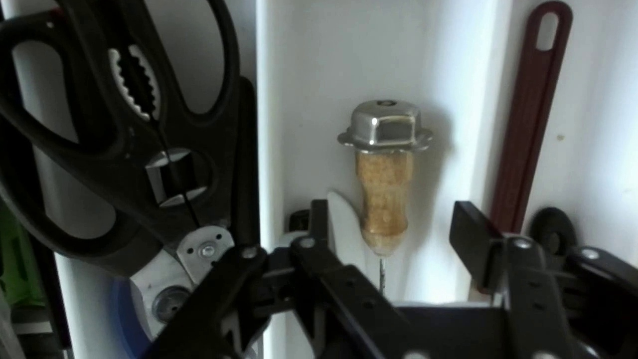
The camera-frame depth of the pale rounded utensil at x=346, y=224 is 20.9 cm.
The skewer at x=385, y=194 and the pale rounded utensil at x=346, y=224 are 3.9 cm apart.
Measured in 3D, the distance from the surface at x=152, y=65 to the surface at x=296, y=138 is 7.9 cm.
